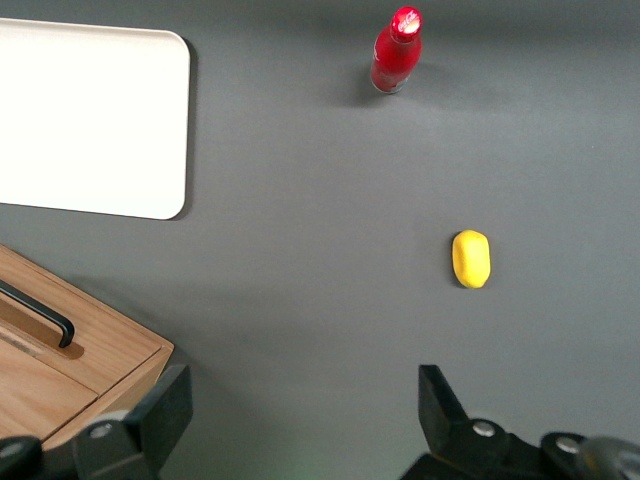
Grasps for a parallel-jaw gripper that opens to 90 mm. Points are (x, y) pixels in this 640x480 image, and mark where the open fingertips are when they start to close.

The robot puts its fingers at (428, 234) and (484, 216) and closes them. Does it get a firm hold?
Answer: No

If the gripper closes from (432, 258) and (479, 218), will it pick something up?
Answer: No

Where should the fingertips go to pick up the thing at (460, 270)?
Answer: [[445, 257], [491, 256]]

